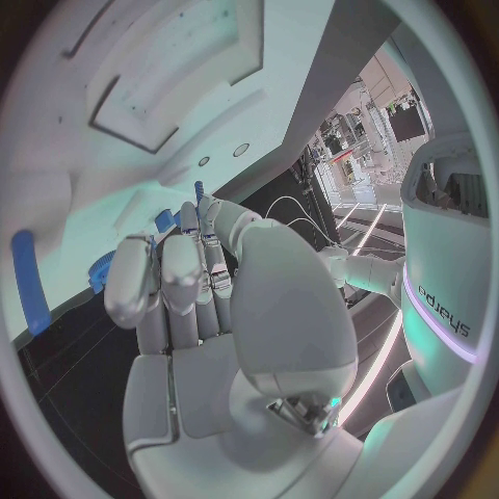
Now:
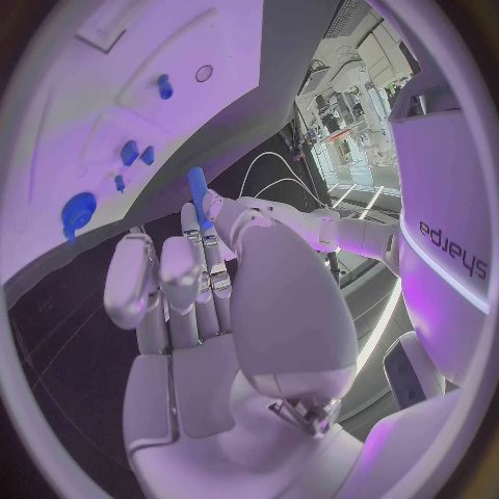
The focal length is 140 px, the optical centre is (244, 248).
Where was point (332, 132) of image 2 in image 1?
[334, 154]
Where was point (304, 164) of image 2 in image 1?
[312, 197]
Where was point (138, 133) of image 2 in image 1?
[173, 202]
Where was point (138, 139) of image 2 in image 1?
[172, 207]
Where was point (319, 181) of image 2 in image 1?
[325, 209]
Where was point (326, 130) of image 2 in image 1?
[329, 151]
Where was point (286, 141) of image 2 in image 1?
[295, 176]
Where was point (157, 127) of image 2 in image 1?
[189, 193]
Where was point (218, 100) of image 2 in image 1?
[246, 162]
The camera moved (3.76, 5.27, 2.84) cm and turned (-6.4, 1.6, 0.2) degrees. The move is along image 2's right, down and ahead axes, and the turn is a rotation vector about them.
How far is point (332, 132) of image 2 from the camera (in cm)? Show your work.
Match in image 1: (334, 154)
Lens distortion: too large to triangulate
Estimated depth ≈ 225.6 cm
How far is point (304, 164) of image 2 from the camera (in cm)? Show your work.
Match in image 1: (312, 197)
Lens distortion: too large to triangulate
Estimated depth ≈ 61.8 cm
